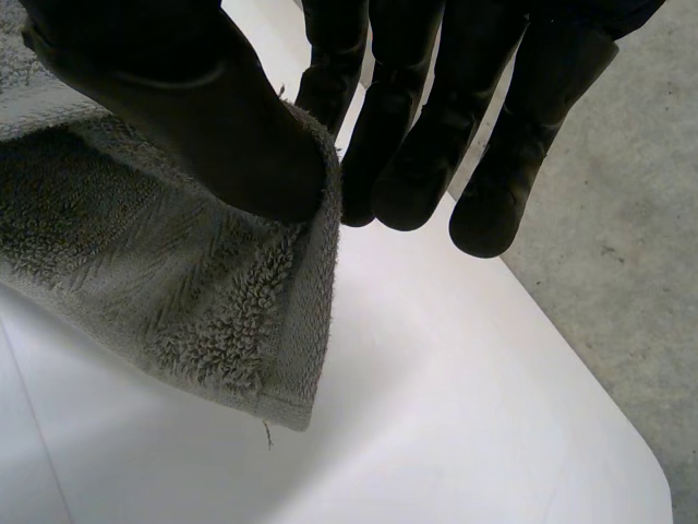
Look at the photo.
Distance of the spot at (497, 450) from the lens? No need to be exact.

28 cm

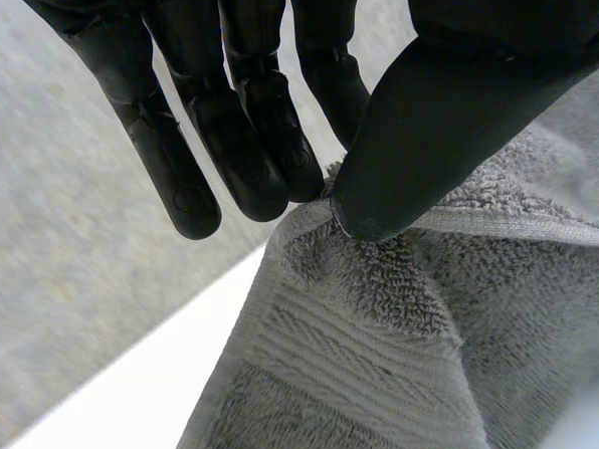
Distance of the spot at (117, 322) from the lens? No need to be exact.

67 cm

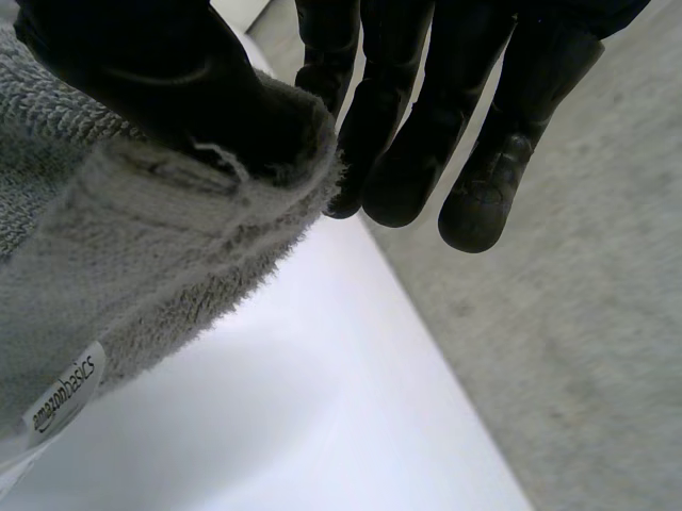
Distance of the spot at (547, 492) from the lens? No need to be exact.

62 cm

